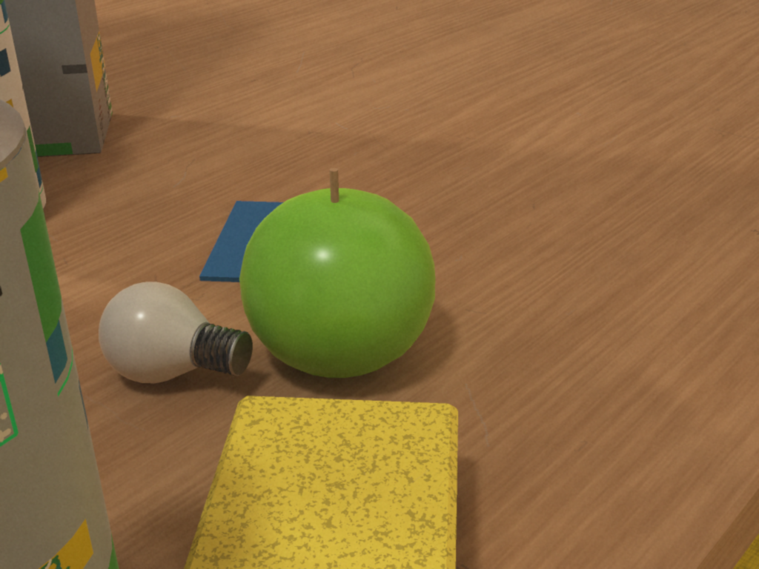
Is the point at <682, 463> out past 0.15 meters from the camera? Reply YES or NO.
YES
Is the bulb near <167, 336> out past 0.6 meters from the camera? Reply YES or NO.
NO
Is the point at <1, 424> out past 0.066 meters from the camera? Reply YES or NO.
YES
